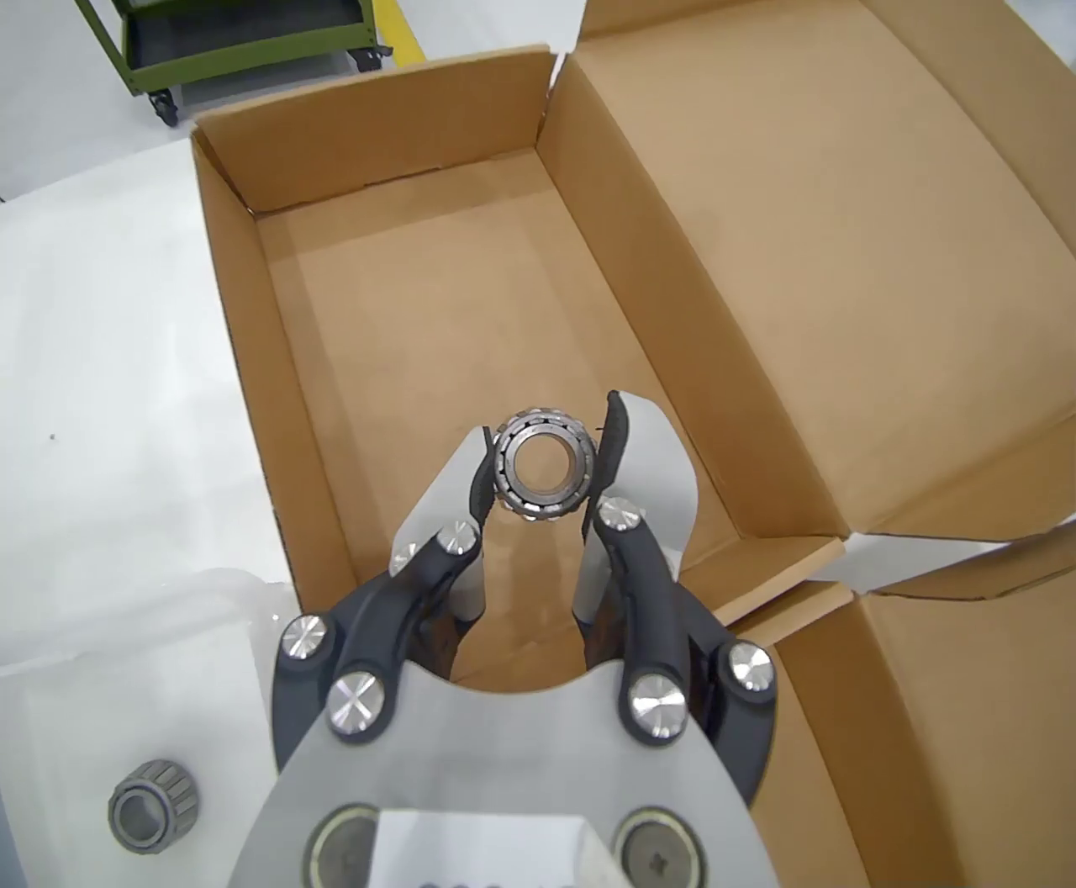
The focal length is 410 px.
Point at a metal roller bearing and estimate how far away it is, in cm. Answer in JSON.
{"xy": [569, 433], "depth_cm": 12.6}
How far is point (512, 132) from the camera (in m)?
0.270
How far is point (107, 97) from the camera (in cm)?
103.8
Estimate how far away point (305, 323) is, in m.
0.238
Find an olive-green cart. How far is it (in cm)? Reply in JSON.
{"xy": [173, 41], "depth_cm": 93.5}
